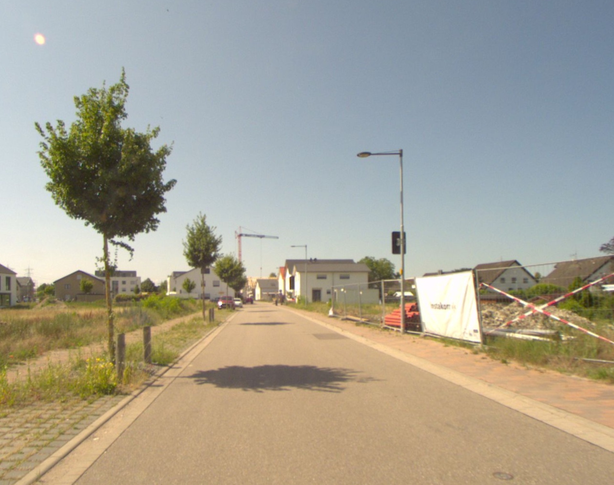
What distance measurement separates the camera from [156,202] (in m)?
8.53

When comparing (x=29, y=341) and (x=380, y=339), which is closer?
(x=29, y=341)

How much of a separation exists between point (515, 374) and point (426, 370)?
5.30 ft

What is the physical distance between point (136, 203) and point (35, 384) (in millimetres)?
3773

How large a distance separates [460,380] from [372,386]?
1.59 meters

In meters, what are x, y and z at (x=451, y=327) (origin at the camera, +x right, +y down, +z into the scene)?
(3.84, 2.38, 12.33)

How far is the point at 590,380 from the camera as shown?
24.6 ft

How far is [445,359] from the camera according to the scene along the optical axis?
10521mm

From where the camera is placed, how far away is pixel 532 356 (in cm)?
897

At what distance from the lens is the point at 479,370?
895 cm

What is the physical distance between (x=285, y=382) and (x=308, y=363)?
7.28 feet

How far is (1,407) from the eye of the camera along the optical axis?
5.47 metres

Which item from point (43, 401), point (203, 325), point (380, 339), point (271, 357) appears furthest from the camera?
point (203, 325)

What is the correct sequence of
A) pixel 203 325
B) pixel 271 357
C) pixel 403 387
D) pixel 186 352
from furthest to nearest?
pixel 203 325
pixel 186 352
pixel 271 357
pixel 403 387

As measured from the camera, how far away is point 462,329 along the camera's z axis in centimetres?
1180

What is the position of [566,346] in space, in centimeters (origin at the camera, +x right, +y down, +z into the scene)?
(509, 211, 926)

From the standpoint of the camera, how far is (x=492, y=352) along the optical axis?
33.1ft

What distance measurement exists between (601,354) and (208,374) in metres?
7.66

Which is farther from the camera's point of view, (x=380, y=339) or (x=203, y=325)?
(x=203, y=325)

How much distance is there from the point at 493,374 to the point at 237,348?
7.50 meters

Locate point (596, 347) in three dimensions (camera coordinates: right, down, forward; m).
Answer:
(5.42, 2.04, 8.89)

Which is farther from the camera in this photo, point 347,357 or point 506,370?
point 347,357

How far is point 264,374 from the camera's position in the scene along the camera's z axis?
8900mm
